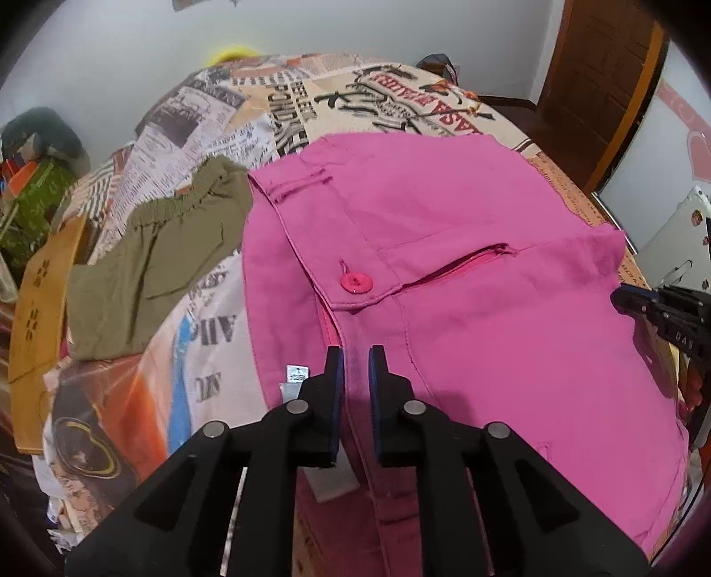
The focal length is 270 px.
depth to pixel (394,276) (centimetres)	15
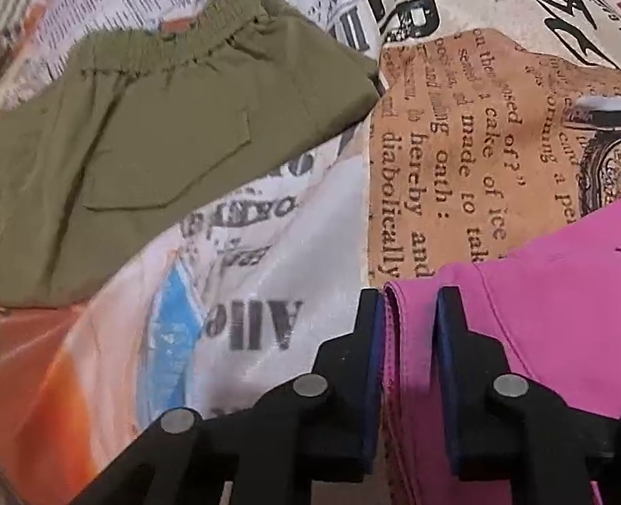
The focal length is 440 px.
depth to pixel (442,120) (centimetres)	17
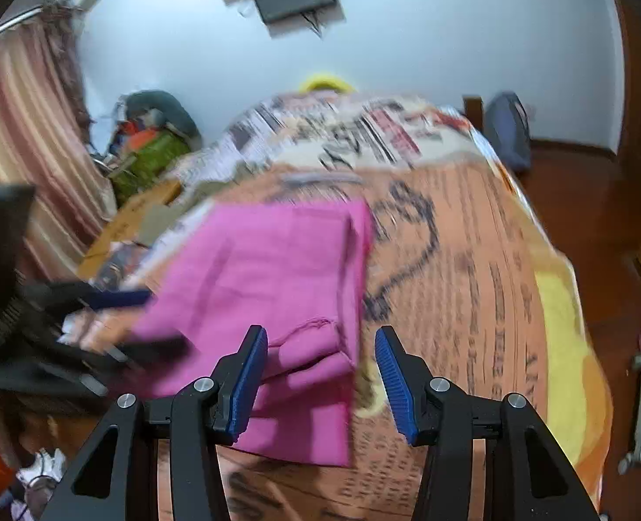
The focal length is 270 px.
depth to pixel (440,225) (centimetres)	28
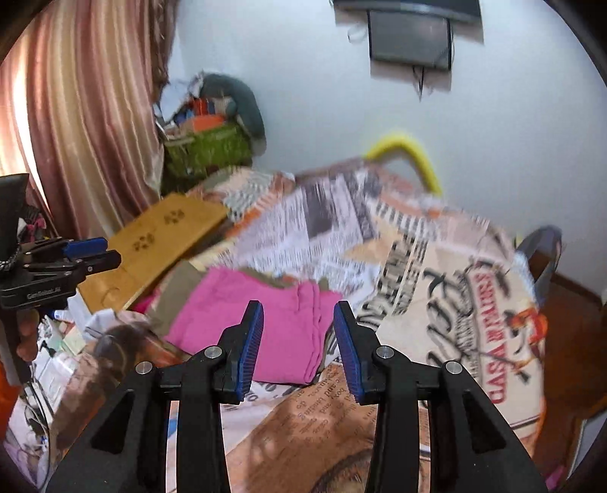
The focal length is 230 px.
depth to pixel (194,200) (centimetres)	77
